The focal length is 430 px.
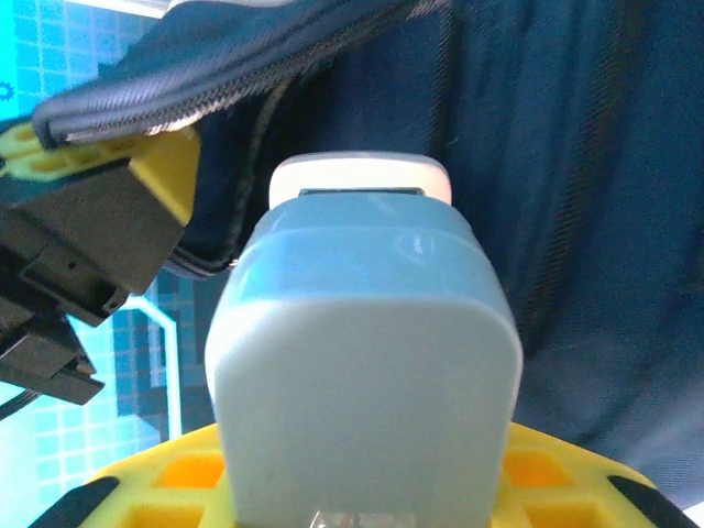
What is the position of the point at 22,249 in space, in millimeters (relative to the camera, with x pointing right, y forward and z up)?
(-107, 138, 6)

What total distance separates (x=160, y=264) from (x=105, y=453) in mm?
666

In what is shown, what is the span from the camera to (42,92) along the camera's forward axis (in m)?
0.66

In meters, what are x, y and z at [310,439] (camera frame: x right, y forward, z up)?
(-0.005, 0.050, -0.020)

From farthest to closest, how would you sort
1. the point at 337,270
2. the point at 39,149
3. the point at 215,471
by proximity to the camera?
the point at 39,149, the point at 215,471, the point at 337,270

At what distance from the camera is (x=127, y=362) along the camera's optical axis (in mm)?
708

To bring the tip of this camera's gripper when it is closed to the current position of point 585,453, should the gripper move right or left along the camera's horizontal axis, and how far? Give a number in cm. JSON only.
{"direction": "right", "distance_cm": 3.6}

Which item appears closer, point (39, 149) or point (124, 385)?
point (39, 149)

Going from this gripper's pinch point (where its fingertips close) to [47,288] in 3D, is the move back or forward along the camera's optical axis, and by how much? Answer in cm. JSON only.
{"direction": "forward", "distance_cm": 5.5}

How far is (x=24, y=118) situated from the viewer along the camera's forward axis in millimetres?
156

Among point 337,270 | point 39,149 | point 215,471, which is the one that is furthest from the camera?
point 39,149

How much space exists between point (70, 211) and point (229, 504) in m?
0.12

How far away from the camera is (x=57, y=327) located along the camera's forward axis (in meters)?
0.14

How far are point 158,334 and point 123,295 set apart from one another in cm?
61.6

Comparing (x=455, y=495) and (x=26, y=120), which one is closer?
(x=455, y=495)

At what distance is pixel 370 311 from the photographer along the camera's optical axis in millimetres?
44

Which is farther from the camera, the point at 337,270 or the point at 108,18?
the point at 108,18

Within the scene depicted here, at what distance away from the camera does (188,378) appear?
75.1cm

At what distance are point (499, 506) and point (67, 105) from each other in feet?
0.51

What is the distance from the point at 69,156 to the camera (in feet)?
0.46

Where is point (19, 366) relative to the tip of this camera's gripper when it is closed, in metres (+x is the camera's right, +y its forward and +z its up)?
(-0.103, 0.037, 0.005)

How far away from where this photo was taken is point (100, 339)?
0.69m

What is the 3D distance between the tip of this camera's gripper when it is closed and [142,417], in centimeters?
74.9

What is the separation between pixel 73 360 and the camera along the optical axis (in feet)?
0.49

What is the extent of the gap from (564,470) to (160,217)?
149mm

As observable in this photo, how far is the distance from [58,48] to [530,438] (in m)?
0.85

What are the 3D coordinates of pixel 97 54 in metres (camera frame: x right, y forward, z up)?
(-0.412, 0.685, 0.344)
